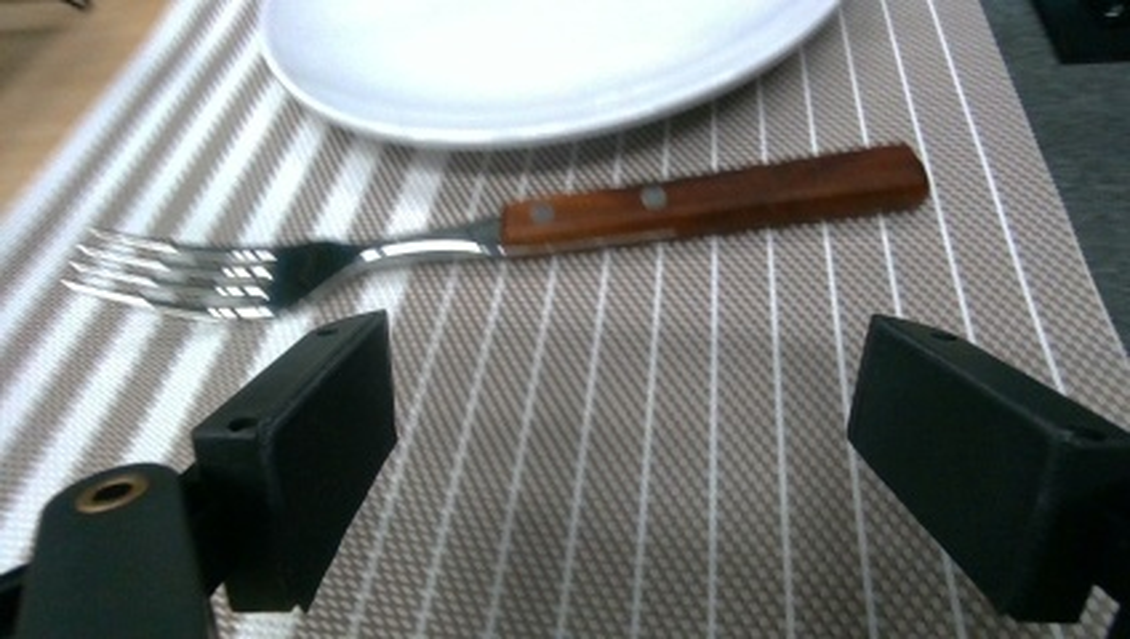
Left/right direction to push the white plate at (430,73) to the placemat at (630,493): right.
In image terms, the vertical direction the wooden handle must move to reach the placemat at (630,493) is down.
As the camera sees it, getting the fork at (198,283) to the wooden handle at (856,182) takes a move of 167 mm right, 21 mm up and 29 mm back.
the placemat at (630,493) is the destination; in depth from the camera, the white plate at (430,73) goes closer
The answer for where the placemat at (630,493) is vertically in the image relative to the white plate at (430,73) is down.
